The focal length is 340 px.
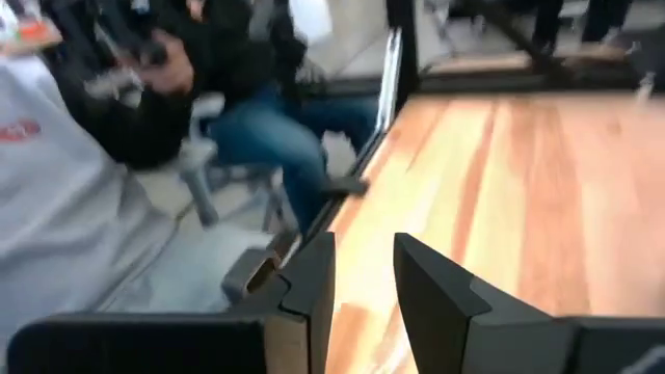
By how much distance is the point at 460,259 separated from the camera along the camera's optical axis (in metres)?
0.297

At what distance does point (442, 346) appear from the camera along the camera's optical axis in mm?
69

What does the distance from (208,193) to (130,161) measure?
0.186 m

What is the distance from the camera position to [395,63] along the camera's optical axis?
0.504 metres

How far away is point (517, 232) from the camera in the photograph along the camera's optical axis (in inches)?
12.07

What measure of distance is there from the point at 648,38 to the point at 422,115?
0.312 meters

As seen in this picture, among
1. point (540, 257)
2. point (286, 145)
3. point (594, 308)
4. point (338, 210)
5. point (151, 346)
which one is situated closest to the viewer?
point (151, 346)

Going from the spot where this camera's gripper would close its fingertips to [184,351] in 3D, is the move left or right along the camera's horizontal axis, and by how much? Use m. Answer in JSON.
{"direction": "left", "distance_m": 0.026}

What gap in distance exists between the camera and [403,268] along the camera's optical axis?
3.59 inches

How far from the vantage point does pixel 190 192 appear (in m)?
0.758

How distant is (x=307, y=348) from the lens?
57 millimetres

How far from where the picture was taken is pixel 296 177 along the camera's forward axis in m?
1.024

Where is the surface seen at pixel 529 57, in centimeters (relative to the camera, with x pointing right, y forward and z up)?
(27.5, 46.5, 18.2)

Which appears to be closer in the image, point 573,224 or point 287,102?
point 573,224

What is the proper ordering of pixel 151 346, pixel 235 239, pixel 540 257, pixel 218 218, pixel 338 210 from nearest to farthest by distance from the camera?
pixel 151 346 < pixel 540 257 < pixel 338 210 < pixel 235 239 < pixel 218 218

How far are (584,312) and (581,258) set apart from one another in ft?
0.169

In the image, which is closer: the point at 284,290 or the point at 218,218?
the point at 284,290

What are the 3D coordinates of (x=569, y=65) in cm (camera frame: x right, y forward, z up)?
(35.4, 49.7, 18.2)

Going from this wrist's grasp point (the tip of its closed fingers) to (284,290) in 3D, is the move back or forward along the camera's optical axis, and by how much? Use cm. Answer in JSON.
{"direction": "back", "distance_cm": 4.3}

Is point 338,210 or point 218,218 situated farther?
point 218,218

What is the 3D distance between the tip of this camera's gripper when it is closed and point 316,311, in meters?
0.047

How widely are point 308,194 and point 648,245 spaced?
85.1cm

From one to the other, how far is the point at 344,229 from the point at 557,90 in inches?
14.81

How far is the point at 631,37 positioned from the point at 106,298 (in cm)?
89.6

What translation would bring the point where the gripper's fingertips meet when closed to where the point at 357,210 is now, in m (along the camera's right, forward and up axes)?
(0.019, 0.271, -0.006)

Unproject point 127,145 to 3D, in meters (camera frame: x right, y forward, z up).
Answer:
(-0.367, 0.599, 0.076)

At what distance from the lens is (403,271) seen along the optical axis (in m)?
0.091
